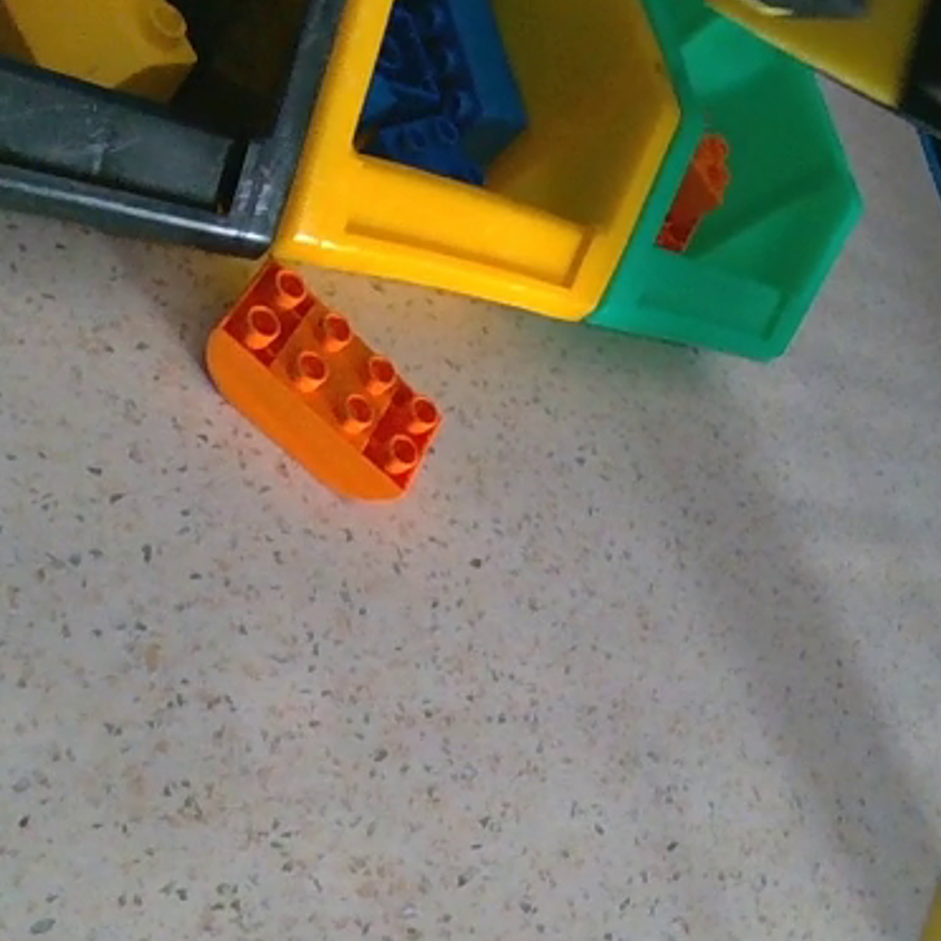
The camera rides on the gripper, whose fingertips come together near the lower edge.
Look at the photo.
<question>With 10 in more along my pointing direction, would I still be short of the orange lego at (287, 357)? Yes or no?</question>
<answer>No</answer>
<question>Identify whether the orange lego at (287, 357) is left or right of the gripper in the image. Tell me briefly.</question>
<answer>The orange lego at (287, 357)? left.</answer>
